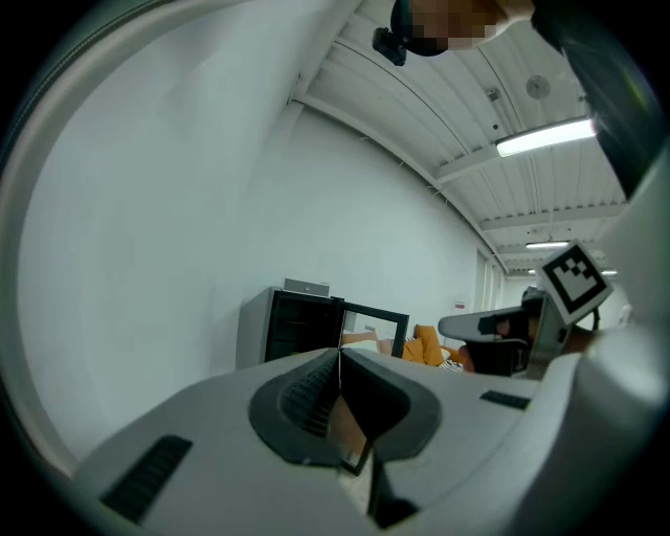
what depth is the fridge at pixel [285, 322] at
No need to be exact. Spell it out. ninety-nine centimetres
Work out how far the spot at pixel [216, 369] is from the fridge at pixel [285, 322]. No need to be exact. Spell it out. fifty-seven centimetres
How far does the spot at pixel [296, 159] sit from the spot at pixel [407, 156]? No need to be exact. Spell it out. one hundred thirty-seven centimetres
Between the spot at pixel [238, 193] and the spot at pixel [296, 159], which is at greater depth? the spot at pixel [296, 159]
